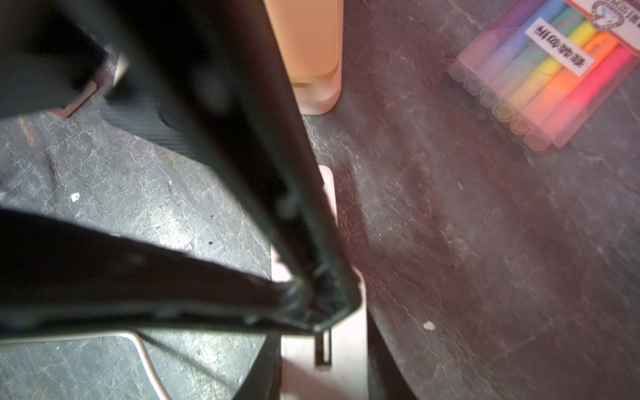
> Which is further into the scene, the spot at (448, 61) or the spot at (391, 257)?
spot at (448, 61)
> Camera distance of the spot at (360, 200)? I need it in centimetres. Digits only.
17.3
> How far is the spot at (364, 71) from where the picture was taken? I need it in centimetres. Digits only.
19.1
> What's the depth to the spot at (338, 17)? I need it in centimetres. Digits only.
16.5
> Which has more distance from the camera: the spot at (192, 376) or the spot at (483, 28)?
spot at (483, 28)
